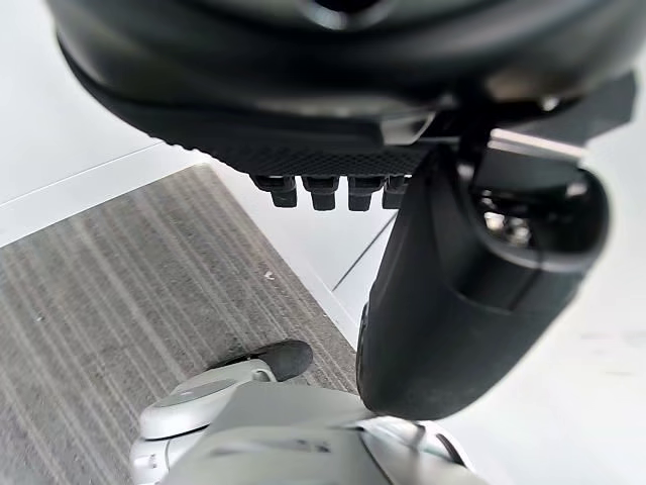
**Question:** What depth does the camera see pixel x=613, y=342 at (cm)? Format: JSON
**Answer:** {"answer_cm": 20.9}

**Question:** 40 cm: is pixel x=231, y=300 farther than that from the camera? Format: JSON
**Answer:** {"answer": true}

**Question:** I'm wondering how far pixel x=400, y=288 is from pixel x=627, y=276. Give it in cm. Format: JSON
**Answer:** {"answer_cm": 20.4}

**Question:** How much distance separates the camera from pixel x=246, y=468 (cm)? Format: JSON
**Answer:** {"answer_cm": 13.9}

